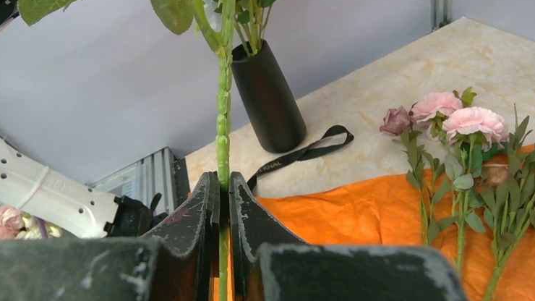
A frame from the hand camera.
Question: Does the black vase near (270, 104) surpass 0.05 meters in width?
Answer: Yes.

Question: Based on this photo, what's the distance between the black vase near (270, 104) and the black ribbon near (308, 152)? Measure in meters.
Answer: About 0.124 meters.

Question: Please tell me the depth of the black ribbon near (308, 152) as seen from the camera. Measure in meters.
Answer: About 0.592 meters.

